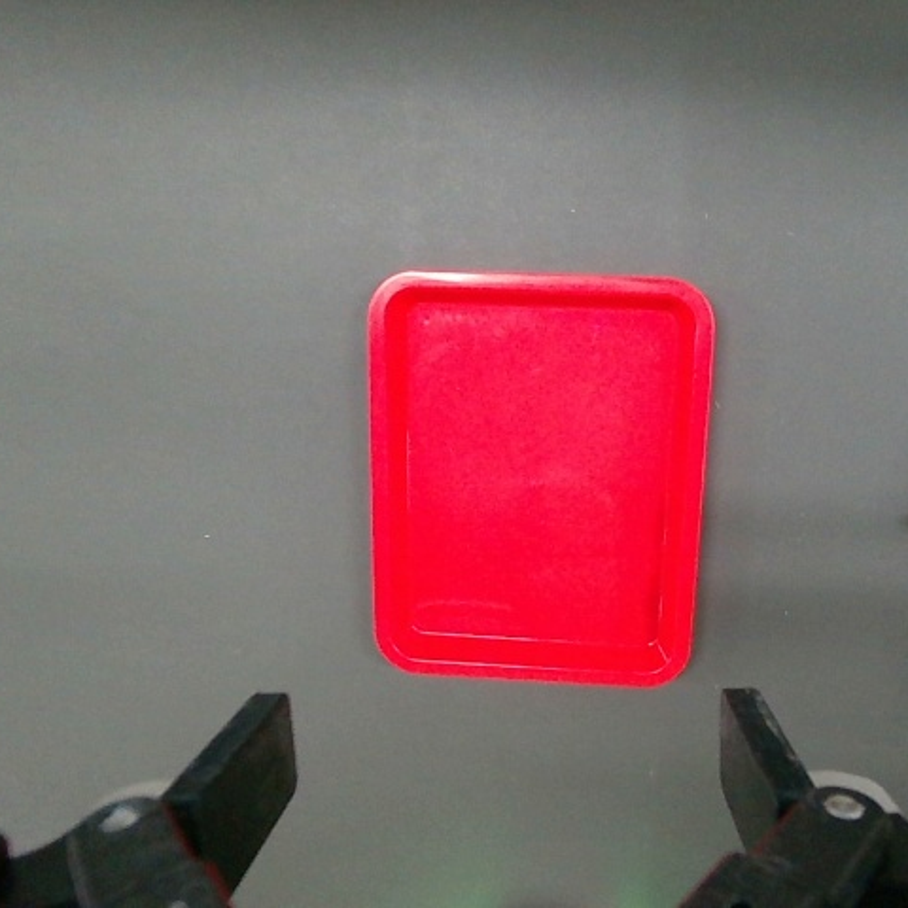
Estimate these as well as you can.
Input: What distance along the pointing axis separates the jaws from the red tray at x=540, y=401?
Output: It's 44.1 cm.
